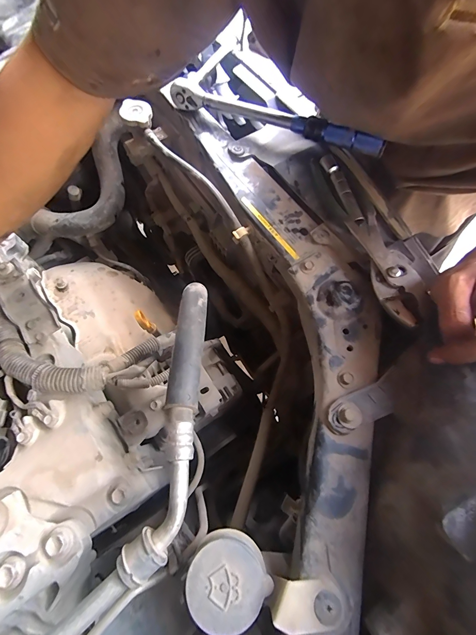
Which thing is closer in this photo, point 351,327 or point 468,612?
point 468,612

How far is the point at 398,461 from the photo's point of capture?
0.24 meters

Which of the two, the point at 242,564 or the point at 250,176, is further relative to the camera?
the point at 250,176

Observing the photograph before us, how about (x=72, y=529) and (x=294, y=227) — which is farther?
(x=294, y=227)

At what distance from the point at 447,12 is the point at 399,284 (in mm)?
192

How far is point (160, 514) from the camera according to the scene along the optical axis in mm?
387

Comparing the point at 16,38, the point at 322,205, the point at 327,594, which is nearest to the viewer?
the point at 327,594

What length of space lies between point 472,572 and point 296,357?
10.71 inches

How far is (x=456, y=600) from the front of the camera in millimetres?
184

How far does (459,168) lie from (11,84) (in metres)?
0.41

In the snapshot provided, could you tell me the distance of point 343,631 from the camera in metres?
0.21

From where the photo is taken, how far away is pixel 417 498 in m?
0.22

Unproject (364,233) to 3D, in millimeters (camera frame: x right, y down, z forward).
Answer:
(136, -90, 322)

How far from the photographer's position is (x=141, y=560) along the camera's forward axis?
9.03 inches

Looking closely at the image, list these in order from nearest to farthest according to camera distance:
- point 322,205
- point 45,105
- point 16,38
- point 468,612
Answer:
point 468,612 → point 45,105 → point 322,205 → point 16,38

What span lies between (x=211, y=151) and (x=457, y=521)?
447 millimetres

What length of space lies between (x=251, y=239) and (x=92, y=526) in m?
0.35

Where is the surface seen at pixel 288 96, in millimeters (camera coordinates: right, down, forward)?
(71, -313, 423)

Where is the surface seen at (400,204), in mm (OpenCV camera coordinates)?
(234, -163, 430)

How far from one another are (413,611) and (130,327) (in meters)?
0.48

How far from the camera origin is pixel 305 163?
1.245ft

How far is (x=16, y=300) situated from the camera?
375mm

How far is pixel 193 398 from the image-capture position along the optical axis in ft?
0.94
